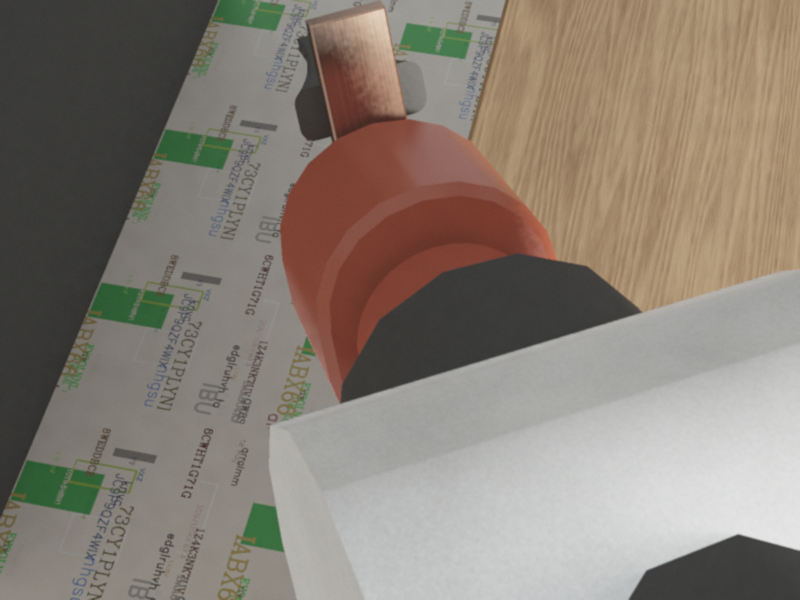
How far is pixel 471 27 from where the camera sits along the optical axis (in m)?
1.759

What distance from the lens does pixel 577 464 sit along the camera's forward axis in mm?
284

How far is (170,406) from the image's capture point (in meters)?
1.476

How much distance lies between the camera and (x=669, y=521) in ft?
0.913

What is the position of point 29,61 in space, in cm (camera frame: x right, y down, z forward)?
(-27.0, -17.4, 130.2)

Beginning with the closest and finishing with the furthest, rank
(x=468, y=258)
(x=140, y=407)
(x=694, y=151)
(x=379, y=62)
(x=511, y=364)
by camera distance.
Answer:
(x=511, y=364) < (x=468, y=258) < (x=379, y=62) < (x=694, y=151) < (x=140, y=407)

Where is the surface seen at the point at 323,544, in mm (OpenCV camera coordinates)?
(-13, 41, 296)

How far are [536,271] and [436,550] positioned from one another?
0.099m

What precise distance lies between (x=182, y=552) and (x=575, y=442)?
3.719 feet

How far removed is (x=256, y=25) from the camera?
1.763 m

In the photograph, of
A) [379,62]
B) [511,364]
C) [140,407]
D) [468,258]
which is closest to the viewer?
[511,364]

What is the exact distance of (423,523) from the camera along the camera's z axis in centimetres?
27.7

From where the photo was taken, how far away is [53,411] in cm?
147.3

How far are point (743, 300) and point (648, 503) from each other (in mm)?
52

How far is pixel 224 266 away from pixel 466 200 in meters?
1.176

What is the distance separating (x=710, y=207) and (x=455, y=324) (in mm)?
395

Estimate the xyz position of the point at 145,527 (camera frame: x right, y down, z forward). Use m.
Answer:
(-0.200, 0.179, 1.403)

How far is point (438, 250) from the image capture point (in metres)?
0.403

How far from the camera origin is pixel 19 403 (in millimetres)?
1403

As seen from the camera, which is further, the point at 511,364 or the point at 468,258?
the point at 468,258

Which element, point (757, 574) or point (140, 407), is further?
point (140, 407)

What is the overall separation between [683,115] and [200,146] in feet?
3.142

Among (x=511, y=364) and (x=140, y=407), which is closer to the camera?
(x=511, y=364)
